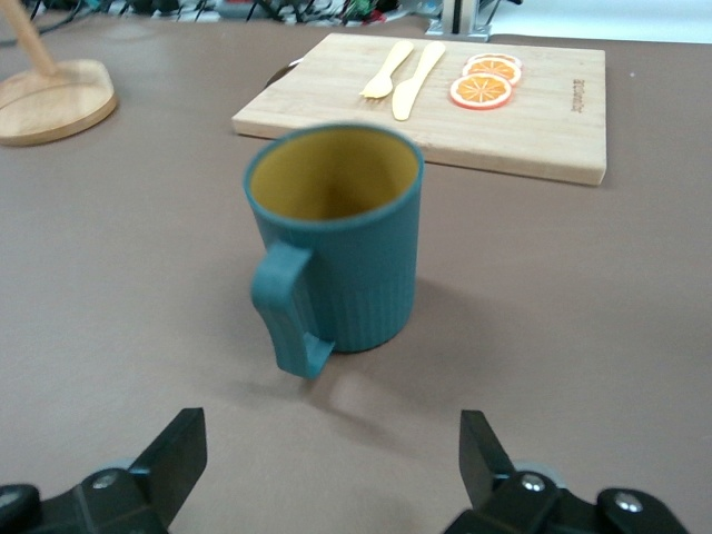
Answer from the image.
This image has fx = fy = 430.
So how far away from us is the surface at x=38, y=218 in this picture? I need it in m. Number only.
0.350
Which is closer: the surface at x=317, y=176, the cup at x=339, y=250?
cup at x=339, y=250
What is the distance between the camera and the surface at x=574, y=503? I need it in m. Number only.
0.106
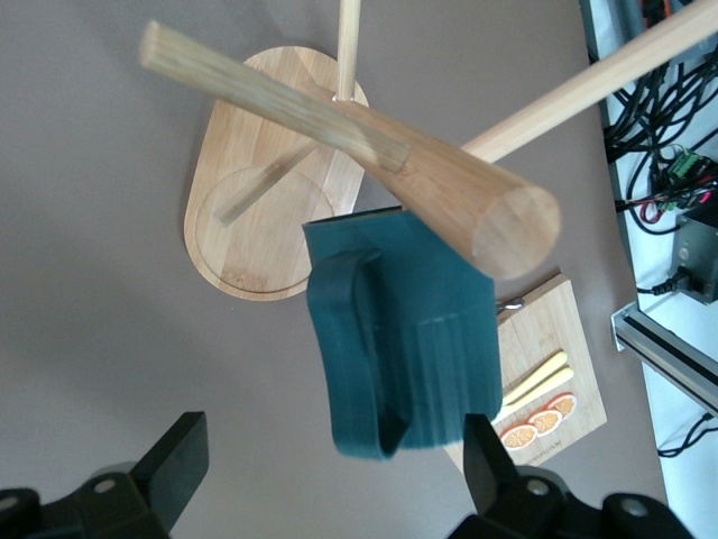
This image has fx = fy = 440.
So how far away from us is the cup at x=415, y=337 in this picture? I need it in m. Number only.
0.157
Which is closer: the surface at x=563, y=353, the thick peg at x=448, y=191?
thick peg at x=448, y=191
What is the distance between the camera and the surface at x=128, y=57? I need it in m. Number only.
0.301
